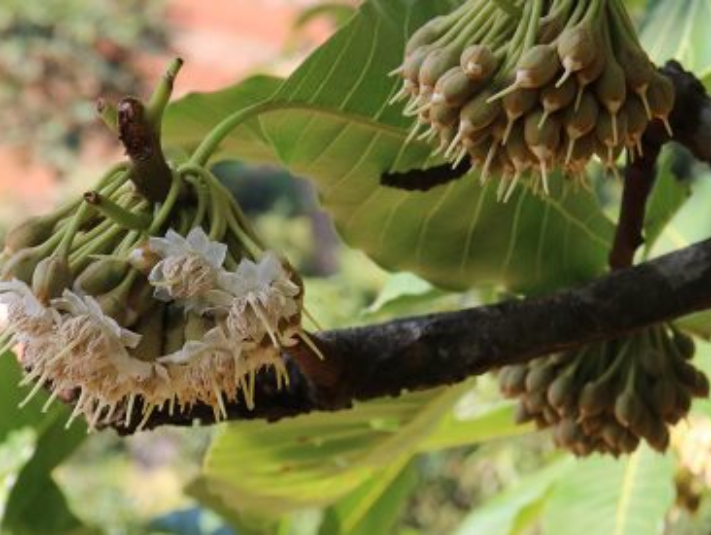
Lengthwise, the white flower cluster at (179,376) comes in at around 7.3 cm.
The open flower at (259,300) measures 2.2 cm across.
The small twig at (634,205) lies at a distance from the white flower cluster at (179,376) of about 18.0 cm.
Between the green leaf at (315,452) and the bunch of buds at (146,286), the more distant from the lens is the green leaf.
